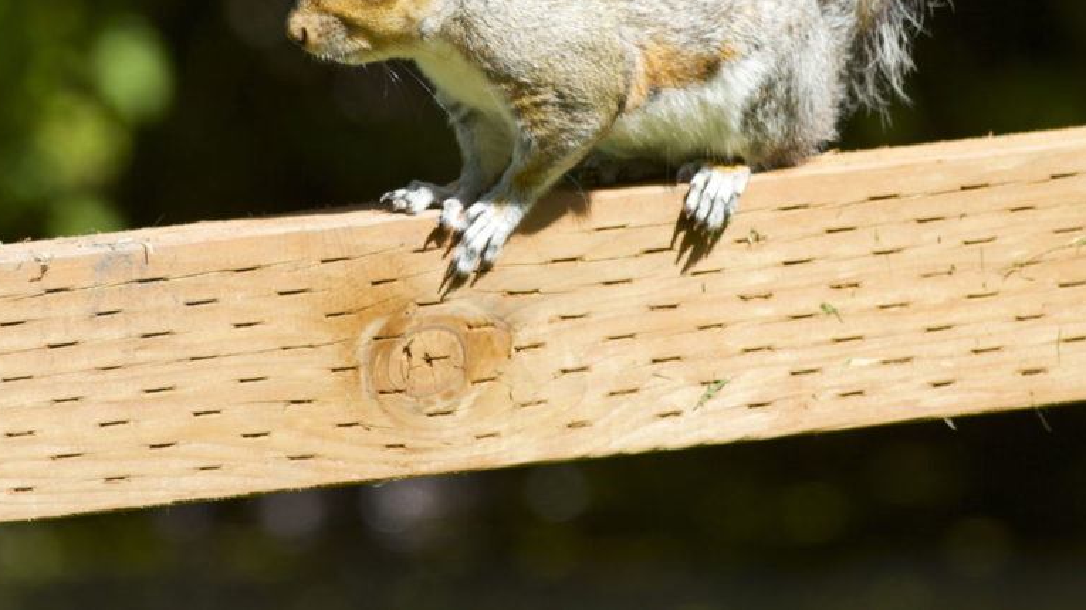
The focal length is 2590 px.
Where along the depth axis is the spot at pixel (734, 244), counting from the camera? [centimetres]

around 75.6cm

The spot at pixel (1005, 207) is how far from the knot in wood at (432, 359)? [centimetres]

around 17.4cm

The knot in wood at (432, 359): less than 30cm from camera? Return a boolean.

false

